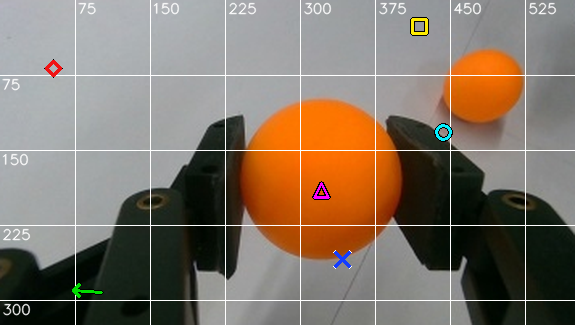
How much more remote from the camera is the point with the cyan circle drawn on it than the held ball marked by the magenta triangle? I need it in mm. roughly 130 mm
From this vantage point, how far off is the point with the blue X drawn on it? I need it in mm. roughly 164 mm
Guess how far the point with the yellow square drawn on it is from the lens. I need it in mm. roughly 254 mm
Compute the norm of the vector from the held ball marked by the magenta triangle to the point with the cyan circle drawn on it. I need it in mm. roughly 157 mm
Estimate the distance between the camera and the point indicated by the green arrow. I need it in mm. roughly 67 mm
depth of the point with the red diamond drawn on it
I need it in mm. roughly 209 mm
